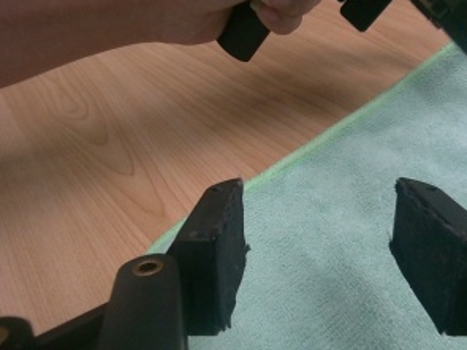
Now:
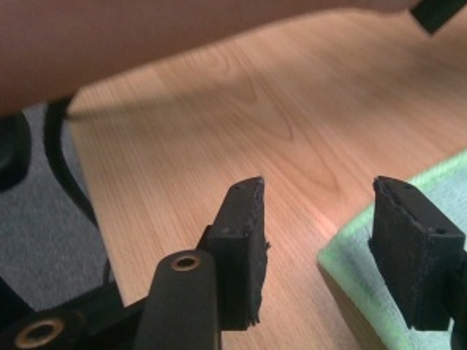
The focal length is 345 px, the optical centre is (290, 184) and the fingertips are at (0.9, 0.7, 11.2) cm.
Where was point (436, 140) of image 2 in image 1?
[254, 164]
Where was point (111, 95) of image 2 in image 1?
out of view
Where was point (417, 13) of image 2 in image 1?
[223, 44]
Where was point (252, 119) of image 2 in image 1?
[100, 159]
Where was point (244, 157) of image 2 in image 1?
[87, 195]
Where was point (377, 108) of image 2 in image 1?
[211, 140]
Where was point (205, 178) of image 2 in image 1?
[47, 217]
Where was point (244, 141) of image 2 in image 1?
[89, 180]
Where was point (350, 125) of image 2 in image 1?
[185, 158]
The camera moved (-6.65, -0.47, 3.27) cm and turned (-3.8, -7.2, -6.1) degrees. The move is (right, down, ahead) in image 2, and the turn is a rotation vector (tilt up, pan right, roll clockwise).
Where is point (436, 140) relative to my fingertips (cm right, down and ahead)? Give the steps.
Match in image 1: (254, 164)
Lens distortion: small
With the camera's turn undone = (254, 164) rotated by (3.8, 7.2, 6.1) degrees = (301, 140)
Disparity in x = 301 − 436 = -135 px
Pixels from centre = 301 − 290 = 11 px
Depth = (focal length × move right − pixels from centre × move ahead) ÷ disparity = (345 × (-6.65) − 11 × 3.27) ÷ (-135) = (-2294.25 − 35.97) ÷ (-135) = -2330.22 ÷ (-135) = 17.3 cm
Right of the camera = (x − centre x) × depth ÷ focal length = (436 − 290) × 17.3 ÷ 345 = 7.3 cm
Down from the camera = (y − centre y) × depth ÷ focal length = (140 − 184) × 17.3 ÷ 345 = -2.2 cm
From the fingertips = (right, down, depth) − fingertips = (7.3, -2.2, 17.3) − (0.9, 0.7, 11.2) = (6.4, -2.9, 6.1) cm
Would the fingertips close on that exact spot? no
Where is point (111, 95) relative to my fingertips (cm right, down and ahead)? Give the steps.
Match in image 1: out of view, so can't triangulate
Depth by eye ≈ 22.1 cm
Right of the camera = (x − centre x) × depth ÷ focal length = (111 − 290) × 22.1 ÷ 345 = -11.5 cm
Down from the camera = (y − centre y) × depth ÷ focal length = (95 − 184) × 22.1 ÷ 345 = -5.7 cm
From the fingertips = (right, down, depth) − fingertips = (-11.5, -5.7, 22.1) − (0.9, 0.7, 11.2) = (-12.4, -6.4, 10.9) cm
Would the fingertips close on that exact spot? no
